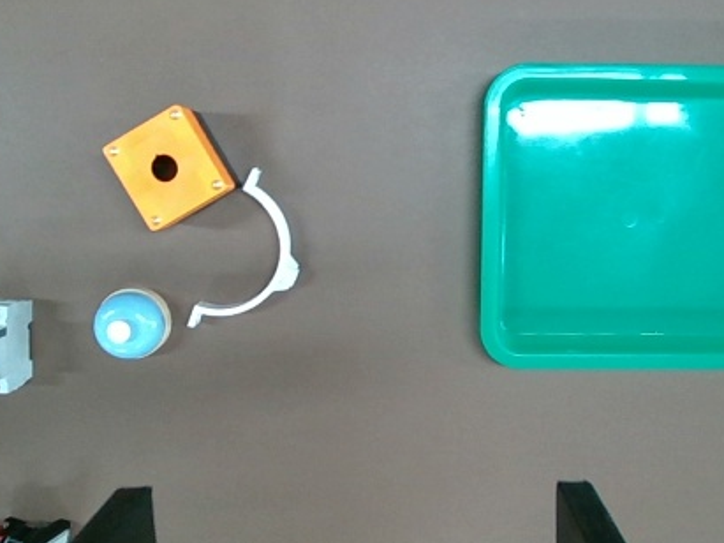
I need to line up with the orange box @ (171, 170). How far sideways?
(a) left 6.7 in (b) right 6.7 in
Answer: (a)
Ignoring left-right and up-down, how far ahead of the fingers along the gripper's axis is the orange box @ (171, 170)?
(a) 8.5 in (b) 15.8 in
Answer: (b)
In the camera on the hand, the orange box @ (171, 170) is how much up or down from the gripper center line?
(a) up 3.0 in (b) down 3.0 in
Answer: (a)
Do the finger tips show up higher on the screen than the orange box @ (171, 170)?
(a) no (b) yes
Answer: (a)
